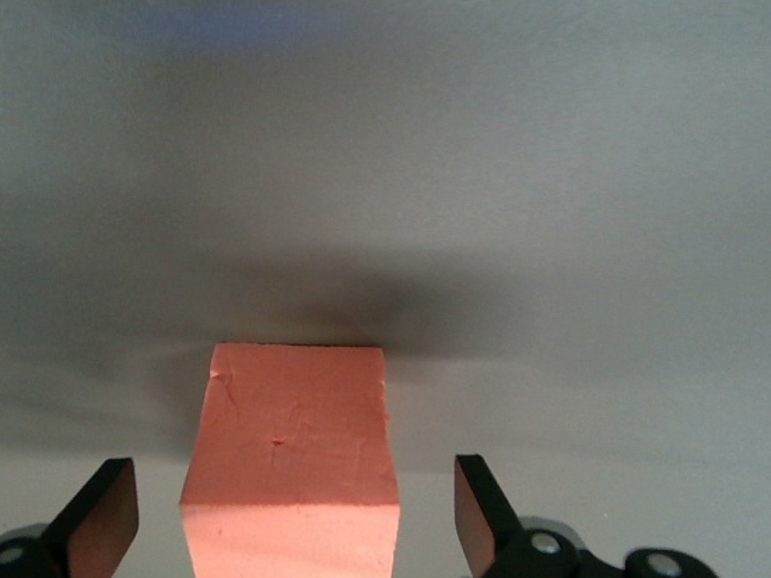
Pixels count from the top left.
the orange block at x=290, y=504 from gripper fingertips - 0.9 inches
